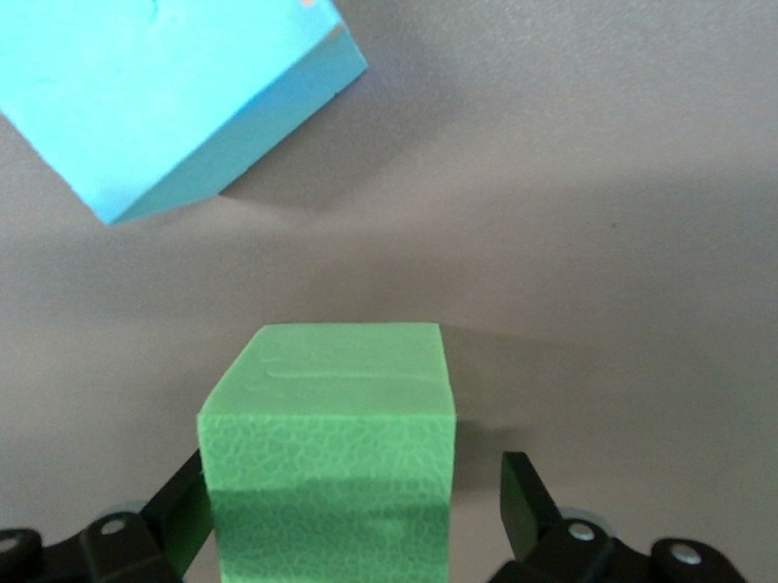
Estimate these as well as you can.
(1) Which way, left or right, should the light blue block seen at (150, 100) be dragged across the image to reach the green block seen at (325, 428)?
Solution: right
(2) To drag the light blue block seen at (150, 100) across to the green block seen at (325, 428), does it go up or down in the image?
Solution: down
